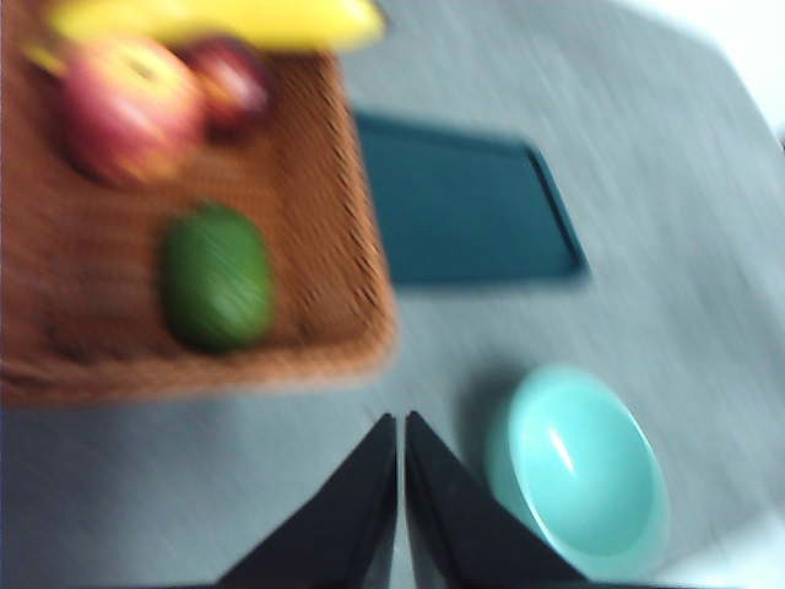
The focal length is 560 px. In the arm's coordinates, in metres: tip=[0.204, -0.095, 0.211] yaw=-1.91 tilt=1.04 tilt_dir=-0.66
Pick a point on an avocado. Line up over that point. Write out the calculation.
Avocado: pixel (217, 279)
Going straight down, the gripper lands at: (215, 564)
Offset right in the picture ≈ -0.034 m
Offset up in the picture ≈ 0.110 m
Picture right, in the arm's axes = (cos(yaw), sin(yaw)) = (cos(-1.91), sin(-1.91)) = (-0.333, -0.943)
Picture up, in the arm's axes = (-sin(yaw), cos(yaw)) = (0.943, -0.333)
Move = offset right × picture right + offset up × picture up = -0.034 × (-0.333, -0.943) + 0.110 × (0.943, -0.333) = (0.115, -0.005) m
Target = tip + move = (0.204, -0.095) + (0.115, -0.005) = (0.319, -0.100) m
Distance to move = √(0.115² + (-0.005)²) = 0.115 m
Lined up before the move (within 0.02 m)? 0.115 ≥ 0.02, so no
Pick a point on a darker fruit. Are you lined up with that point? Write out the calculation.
Darker fruit: pixel (233, 77)
Going straight down, the gripper lands at: (215, 564)
Offset right in the picture ≈ -0.051 m, ignoring height (the point only appears right of the landing spot because of the viewpoint)
Offset up in the picture ≈ 0.238 m
Picture right, in the arm's axes = (cos(yaw), sin(yaw)) = (cos(-1.91), sin(-1.91)) = (-0.333, -0.943)
Picture up, in the arm's axes = (-sin(yaw), cos(yaw)) = (0.943, -0.333)
Move = offset right × picture right + offset up × picture up = -0.051 × (-0.333, -0.943) + 0.238 × (0.943, -0.333) = (0.241, -0.031) m
Target = tip + move = (0.204, -0.095) + (0.241, -0.031) = (0.445, -0.126) m
Distance to move = √(0.241² + (-0.031)²) = 0.243 m
Lined up (within 0.02 m)? 0.243 ≥ 0.02, so no
